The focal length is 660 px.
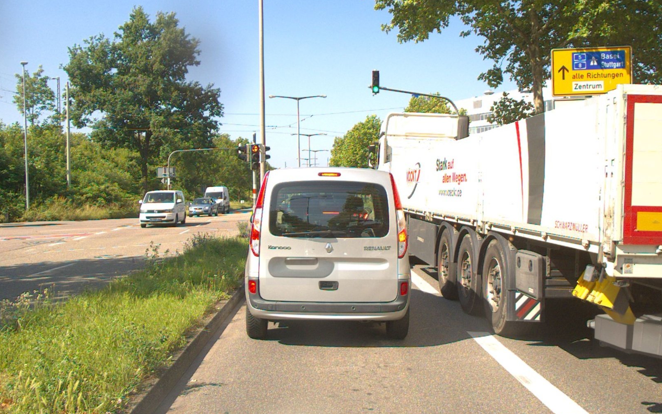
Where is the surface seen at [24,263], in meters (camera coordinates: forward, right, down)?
(17.03, -7.93, 1.40)

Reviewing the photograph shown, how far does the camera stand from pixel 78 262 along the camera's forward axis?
1693 cm

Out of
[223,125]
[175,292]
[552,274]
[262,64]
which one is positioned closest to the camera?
[552,274]

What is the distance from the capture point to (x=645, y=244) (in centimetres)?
445

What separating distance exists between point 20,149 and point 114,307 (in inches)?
1861

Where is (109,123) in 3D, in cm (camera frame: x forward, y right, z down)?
(7468, -2511, -907)

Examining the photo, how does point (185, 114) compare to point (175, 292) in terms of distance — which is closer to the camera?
point (175, 292)

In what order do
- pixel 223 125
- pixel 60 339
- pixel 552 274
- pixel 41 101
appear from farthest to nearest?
1. pixel 223 125
2. pixel 41 101
3. pixel 552 274
4. pixel 60 339

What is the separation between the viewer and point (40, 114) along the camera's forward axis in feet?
184

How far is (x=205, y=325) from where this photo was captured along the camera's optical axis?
701cm

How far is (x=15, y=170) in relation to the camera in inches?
1841

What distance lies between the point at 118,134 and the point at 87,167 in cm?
1642

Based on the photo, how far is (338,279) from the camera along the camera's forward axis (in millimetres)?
6664

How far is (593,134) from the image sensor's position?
495 centimetres

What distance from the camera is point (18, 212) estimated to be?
43.8 meters

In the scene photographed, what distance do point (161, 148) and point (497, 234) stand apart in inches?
2495

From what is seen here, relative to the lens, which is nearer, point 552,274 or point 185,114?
point 552,274

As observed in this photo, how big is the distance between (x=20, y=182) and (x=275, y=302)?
4489 centimetres

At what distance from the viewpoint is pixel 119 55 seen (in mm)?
70732

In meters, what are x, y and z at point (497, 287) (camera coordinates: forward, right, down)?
(7.76, 1.94, 0.89)

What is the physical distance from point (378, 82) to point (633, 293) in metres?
20.7

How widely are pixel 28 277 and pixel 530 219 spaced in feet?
37.0

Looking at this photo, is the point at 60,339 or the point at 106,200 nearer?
the point at 60,339
